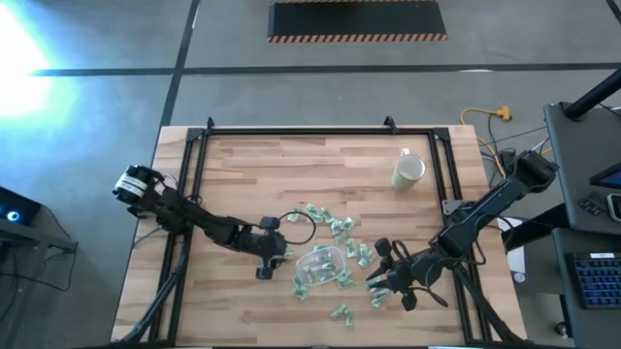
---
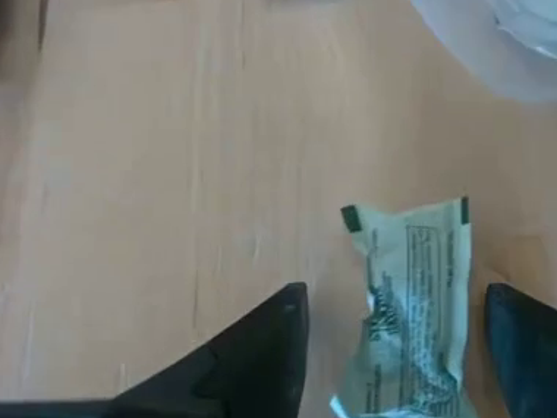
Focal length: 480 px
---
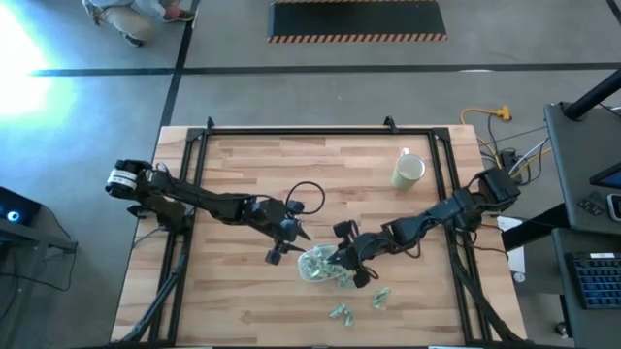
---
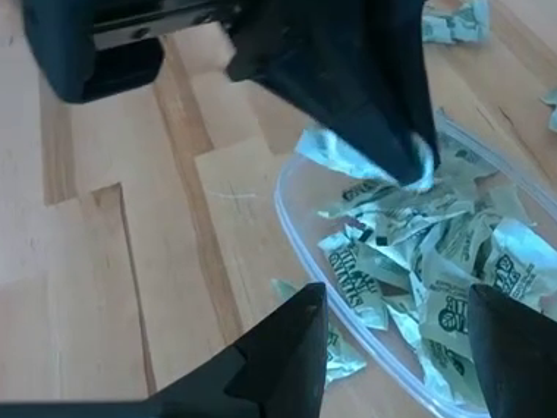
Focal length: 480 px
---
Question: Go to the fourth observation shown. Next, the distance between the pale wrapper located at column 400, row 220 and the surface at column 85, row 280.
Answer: Roughly 6.4 in in a straight line.

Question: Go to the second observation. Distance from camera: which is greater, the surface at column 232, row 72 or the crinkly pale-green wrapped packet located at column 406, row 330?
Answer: Probably the surface at column 232, row 72.

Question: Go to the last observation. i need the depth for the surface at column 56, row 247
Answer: Depth: 10.8 in.

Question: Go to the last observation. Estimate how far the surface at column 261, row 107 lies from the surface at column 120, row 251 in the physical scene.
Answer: They're about 4.8 in apart.

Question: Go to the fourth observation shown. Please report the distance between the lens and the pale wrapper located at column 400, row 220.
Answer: It's about 7.8 in away.

